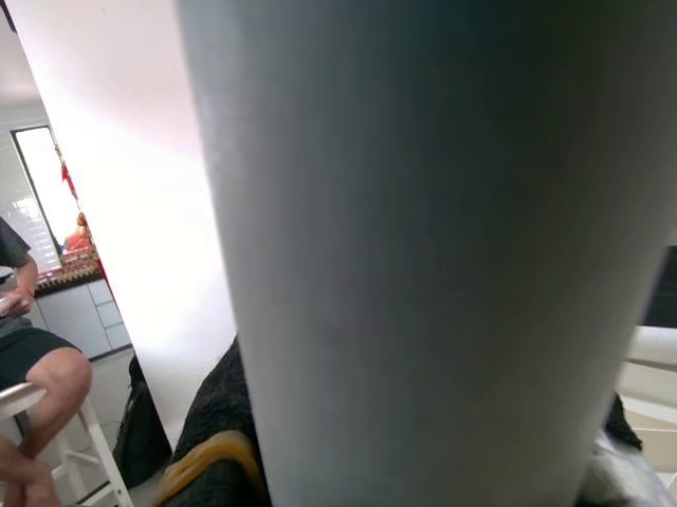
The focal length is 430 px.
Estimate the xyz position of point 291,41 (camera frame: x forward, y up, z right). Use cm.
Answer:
(4.6, 2.2, -0.5)

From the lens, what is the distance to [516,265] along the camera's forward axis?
4.7 cm

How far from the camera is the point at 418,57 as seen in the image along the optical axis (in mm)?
42

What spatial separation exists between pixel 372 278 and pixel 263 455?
0.039 meters

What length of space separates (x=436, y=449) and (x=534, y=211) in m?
0.034

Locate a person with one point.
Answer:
[26,360]

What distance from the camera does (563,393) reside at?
5.6 cm

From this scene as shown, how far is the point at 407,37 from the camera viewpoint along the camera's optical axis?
0.041m

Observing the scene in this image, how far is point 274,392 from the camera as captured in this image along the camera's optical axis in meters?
0.064

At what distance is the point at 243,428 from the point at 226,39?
57 mm

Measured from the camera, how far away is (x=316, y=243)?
51mm

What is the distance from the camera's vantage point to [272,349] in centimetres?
6.1

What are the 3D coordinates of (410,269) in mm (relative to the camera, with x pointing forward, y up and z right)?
(47, -2, 8)

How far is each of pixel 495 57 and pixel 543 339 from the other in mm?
33

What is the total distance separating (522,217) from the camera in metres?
0.045
